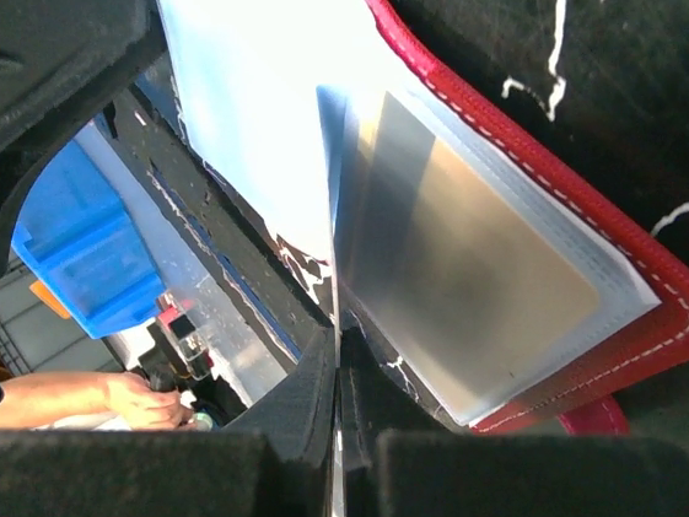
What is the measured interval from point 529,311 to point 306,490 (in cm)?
6.7

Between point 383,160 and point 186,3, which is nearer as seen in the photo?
point 383,160

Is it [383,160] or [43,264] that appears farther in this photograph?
[43,264]

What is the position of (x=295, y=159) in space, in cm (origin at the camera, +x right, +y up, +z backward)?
(-1.3, 2.7, -14.4)

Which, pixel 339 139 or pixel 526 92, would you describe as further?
pixel 339 139

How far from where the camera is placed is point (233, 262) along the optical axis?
0.32m

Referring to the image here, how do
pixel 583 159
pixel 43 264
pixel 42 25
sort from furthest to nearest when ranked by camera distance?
pixel 43 264, pixel 42 25, pixel 583 159

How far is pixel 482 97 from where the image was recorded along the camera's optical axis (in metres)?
0.09

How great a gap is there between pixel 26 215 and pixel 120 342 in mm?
1759

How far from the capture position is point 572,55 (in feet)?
0.24

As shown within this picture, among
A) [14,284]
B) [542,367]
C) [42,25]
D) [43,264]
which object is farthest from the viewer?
[14,284]

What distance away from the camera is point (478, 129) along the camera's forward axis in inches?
3.40

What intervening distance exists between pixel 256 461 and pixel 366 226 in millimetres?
100

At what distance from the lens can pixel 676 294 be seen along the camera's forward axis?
0.247 ft

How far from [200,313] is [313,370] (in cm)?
51.3

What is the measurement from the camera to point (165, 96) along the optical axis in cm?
24.3

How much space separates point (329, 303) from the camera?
0.704ft

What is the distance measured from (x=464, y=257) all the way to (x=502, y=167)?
0.02 metres

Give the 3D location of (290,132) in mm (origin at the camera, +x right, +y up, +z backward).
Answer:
(-14, 33, -138)

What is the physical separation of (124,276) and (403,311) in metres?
0.58

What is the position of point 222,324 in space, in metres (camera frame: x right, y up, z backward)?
(-0.113, -0.062, -0.494)

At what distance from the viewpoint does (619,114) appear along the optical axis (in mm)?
72

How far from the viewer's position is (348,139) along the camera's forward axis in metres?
0.12
